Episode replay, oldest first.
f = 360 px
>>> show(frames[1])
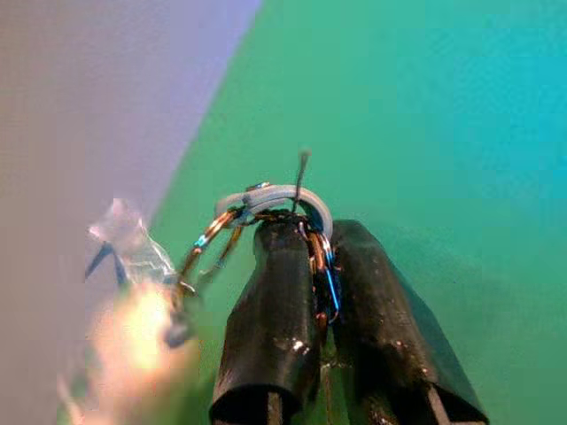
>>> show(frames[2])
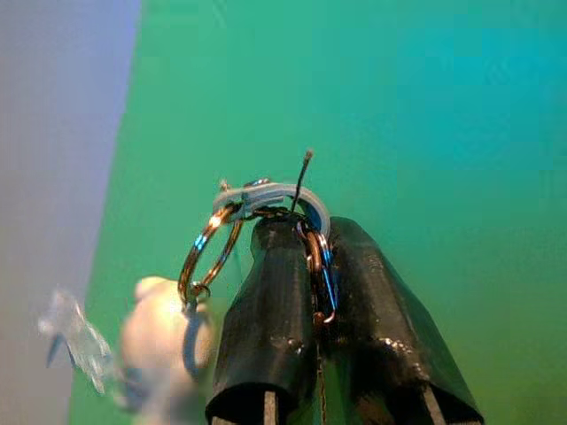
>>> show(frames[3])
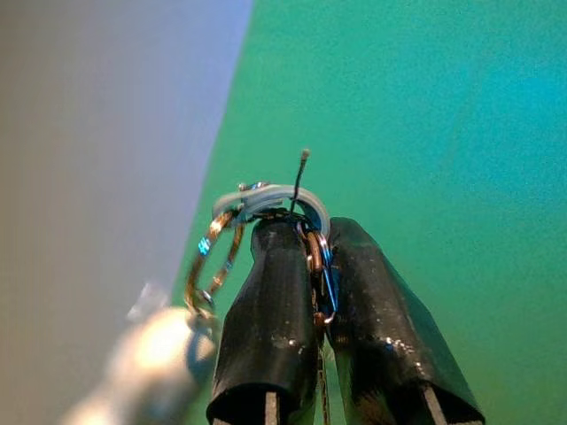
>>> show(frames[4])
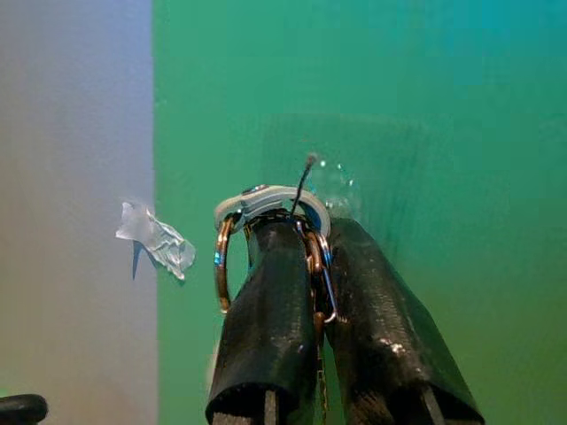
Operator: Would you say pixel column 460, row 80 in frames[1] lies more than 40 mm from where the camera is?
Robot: yes
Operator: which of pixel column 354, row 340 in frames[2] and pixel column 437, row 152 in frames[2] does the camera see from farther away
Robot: Pixel column 437, row 152 in frames[2] is the farther one.
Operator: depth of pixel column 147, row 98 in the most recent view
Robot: That's 164 mm.
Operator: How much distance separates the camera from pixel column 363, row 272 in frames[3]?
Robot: It's 69 mm away.
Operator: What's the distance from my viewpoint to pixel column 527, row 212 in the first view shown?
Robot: I'd estimate 98 mm.
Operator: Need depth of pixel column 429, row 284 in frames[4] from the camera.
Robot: The depth is 101 mm.
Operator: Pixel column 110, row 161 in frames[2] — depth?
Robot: It's roughly 166 mm from the lens.
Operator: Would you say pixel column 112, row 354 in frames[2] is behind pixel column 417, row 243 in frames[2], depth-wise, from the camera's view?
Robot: yes
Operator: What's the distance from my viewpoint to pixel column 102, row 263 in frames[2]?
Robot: 165 mm from the camera.
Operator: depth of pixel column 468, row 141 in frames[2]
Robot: The camera is 95 mm from pixel column 468, row 141 in frames[2].
